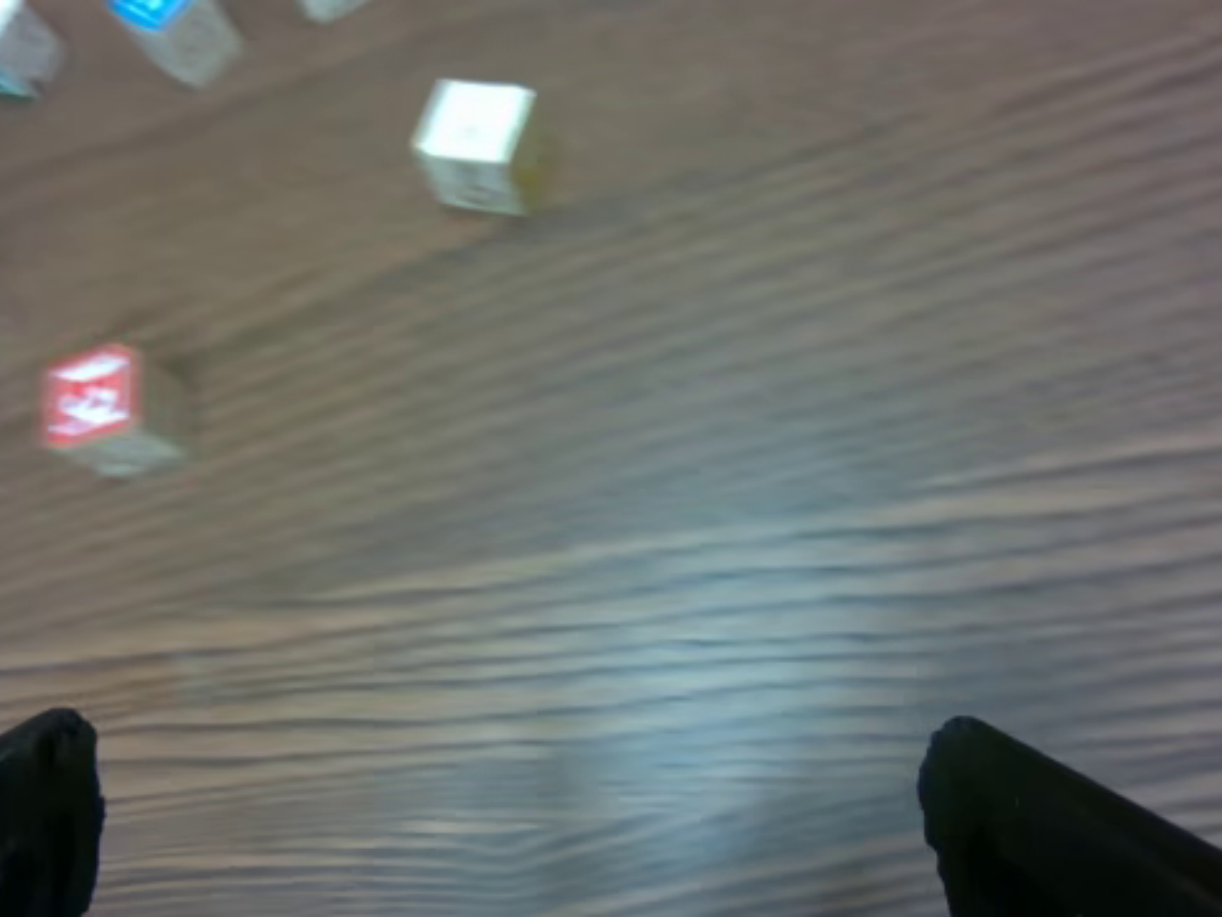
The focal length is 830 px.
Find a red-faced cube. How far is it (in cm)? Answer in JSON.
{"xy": [115, 403], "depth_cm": 25.5}
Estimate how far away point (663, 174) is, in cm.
27.3
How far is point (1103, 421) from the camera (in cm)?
21.2
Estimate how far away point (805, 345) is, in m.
0.24
